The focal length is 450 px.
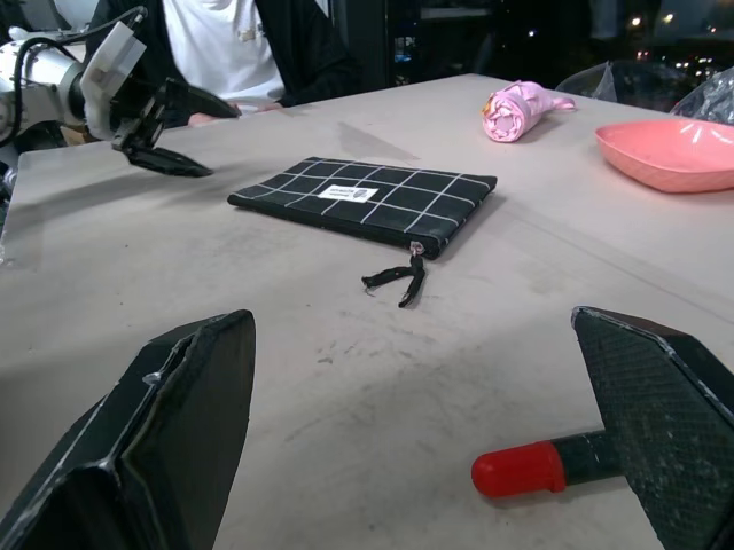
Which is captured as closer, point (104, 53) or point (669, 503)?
point (669, 503)

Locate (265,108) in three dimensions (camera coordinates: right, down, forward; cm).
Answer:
(-20.4, -35.1, 94.8)

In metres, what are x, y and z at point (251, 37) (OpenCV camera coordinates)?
(-0.224, -0.481, 0.907)

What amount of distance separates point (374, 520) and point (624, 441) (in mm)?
119

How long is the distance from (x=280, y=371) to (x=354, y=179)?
0.774ft

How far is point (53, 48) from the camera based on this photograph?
0.421 metres

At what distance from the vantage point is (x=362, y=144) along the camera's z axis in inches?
22.45

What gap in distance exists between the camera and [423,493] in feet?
0.591

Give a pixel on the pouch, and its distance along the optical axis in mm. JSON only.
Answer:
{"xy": [360, 196], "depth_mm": 395}

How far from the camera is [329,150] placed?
55.8 centimetres

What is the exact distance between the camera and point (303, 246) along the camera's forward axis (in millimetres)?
354

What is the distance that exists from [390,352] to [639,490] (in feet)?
0.572

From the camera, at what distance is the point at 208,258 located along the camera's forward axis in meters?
0.349

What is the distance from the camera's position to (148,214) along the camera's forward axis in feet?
1.390

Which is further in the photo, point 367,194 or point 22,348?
point 367,194

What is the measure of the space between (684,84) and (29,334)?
3.855ft

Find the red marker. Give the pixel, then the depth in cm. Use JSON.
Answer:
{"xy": [539, 464], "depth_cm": 17.6}

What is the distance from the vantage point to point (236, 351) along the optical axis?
0.284 feet

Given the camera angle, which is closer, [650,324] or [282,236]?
[650,324]
